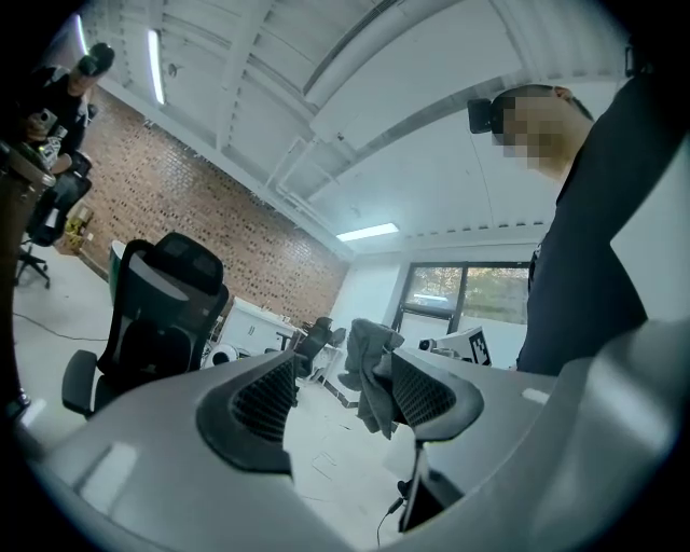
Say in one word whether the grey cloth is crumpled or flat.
Crumpled

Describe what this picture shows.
A fisheye view from a gripper shows its two jaws around a grey cloth in a bright room with a brick wall, office chairs, and two people wearing dark clothes.

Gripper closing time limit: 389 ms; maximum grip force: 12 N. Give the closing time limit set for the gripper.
The gripper's closing time limit is 389 ms.

How far does pixel (246,287) lie from the point of view of this shot?
2.48 meters.

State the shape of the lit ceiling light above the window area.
It is a long, thin rectangle.

